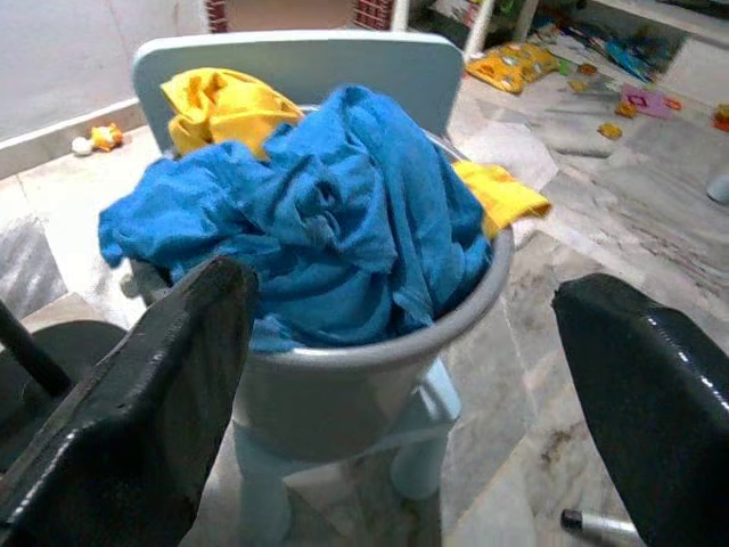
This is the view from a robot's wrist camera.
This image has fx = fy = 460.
Prompt: In this photo, does the spot at (474, 275) lie less than 0.2 meters from the point the shot was taken from?
Response: No

Prompt: In this photo, does the spot at (340, 481) lie less than 0.5 meters from the point the shot was taken from?
Response: No

Prompt: In this photo, does the spot at (674, 401) lie less than 0.1 meters from the point the shot was taken from?
Response: Yes

Prompt: In this photo, does the spot at (256, 105) lie less than 0.5 meters from the point the shot was taken from?
Response: Yes

